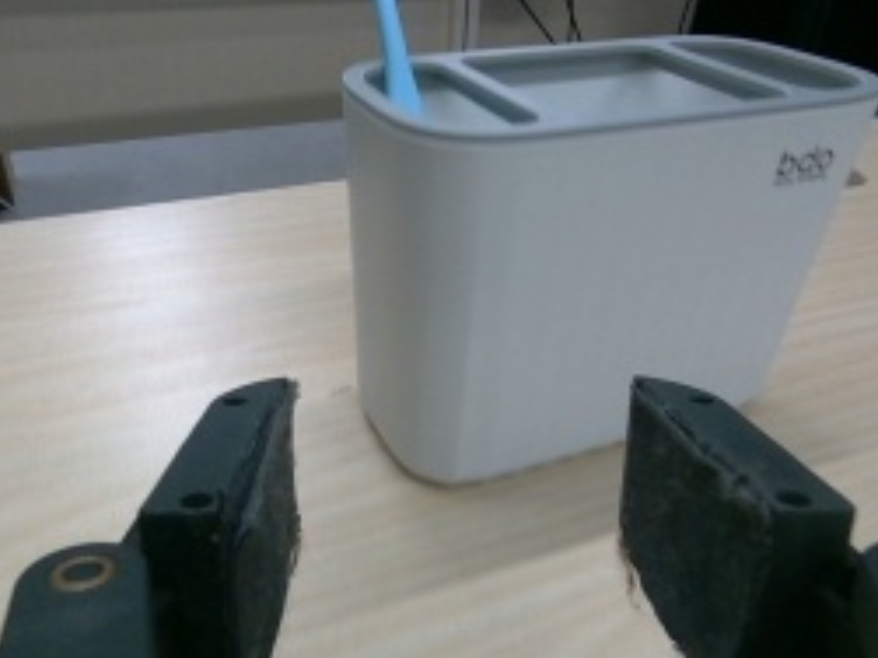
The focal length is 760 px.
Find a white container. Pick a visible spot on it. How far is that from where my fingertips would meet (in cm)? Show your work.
Where the fingertips would meet: pixel (466, 432), depth ≈ 11.4 cm
White container: pixel (596, 204), depth ≈ 18.6 cm
Ahead = object depth − fingertip depth = 18.6 − 11.4 = 7.2 cm
Right of the fingertips ≈ 3.8 cm
Down from the fingertips ≈ -5.1 cm
Straight-line distance = √(ahead² + right² + down²) = √(7.2² + 3.8² + (-5.1)²) = 9.6 cm
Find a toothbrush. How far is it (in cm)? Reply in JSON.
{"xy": [404, 89], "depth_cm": 19.8}
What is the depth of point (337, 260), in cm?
36.3
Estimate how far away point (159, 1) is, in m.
1.352
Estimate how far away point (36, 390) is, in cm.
27.3
